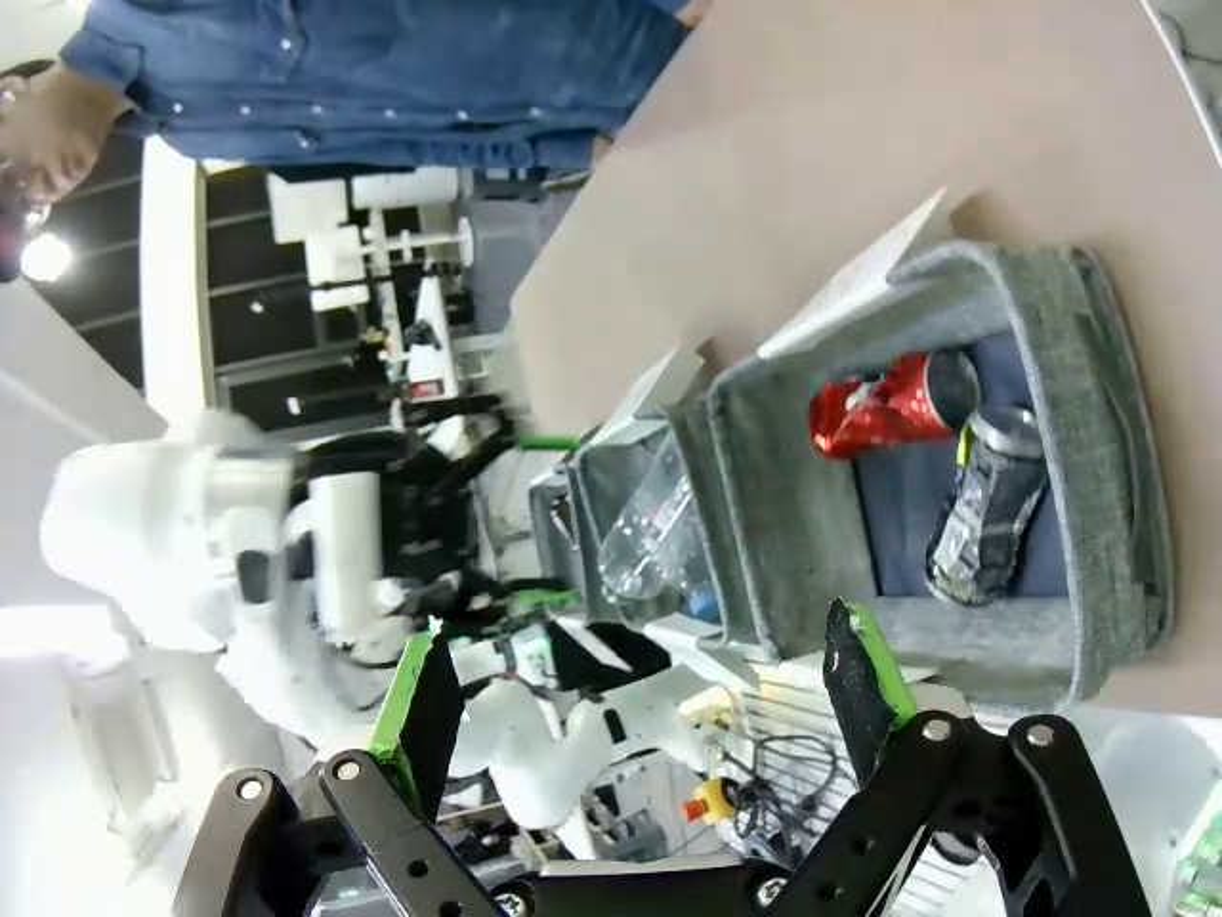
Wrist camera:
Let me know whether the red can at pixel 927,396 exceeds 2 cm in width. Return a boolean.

true

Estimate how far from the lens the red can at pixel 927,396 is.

around 37.3 cm

